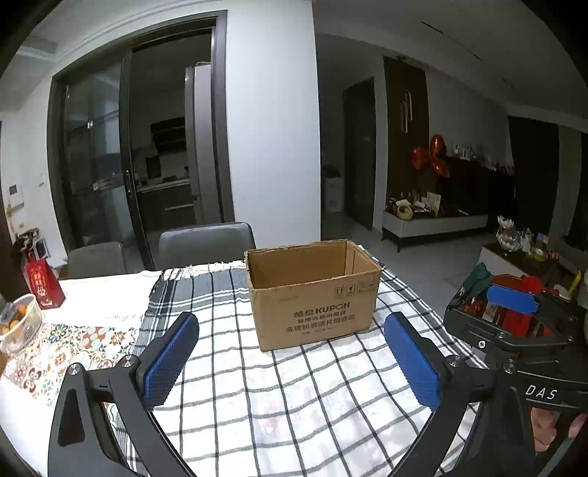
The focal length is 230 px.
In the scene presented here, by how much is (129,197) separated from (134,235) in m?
0.30

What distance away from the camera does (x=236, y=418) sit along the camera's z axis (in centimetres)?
27.4

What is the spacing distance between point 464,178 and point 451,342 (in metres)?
3.16

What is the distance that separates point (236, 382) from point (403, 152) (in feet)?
9.01

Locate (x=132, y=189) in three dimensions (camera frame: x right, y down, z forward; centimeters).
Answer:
(-114.4, -43.4, 128.5)

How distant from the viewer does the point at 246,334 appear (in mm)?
450

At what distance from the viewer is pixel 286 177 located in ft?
4.70

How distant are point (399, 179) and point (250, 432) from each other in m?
2.76

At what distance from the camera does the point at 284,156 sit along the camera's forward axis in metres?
1.37

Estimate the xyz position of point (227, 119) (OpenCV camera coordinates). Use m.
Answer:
(-0.394, -0.801, 1.189)

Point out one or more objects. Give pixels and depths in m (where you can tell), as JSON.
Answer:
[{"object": "red gift bag", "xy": [42, 284]}, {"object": "checked tablecloth", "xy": [279, 396], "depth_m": 0.314}, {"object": "open brown cardboard box", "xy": [316, 305], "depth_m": 0.377}]

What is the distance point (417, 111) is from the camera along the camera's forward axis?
204.3cm

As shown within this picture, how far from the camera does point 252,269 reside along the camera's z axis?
1.587 ft

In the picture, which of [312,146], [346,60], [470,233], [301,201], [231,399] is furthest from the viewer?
[470,233]

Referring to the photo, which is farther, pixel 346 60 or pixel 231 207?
pixel 346 60

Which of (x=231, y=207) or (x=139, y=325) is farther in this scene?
(x=231, y=207)

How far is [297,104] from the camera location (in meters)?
1.23

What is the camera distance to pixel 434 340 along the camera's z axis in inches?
15.16
